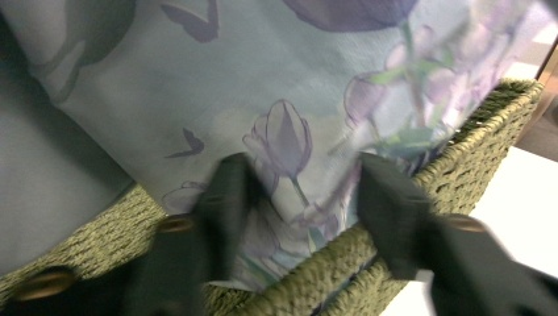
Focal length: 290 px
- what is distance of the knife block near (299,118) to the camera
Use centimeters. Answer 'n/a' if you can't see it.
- n/a
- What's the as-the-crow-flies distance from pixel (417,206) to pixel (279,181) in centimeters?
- 4.6 centimetres.
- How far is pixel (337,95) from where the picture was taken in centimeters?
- 10.1 centimetres.
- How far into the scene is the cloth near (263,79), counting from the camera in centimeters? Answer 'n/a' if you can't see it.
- 10.0 centimetres.
